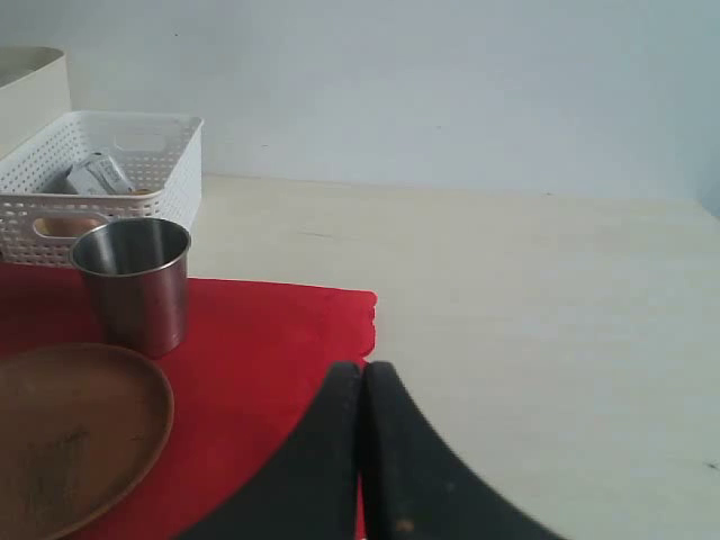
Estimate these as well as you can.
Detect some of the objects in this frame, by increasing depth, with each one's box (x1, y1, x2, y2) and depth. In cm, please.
1. brown plate: [0, 344, 173, 540], 33.7 cm
2. red cloth: [0, 264, 376, 540], 39.6 cm
3. stainless steel cup: [70, 218, 191, 357], 41.0 cm
4. white box: [0, 47, 71, 159], 53.2 cm
5. white plastic basket: [0, 111, 202, 267], 62.7 cm

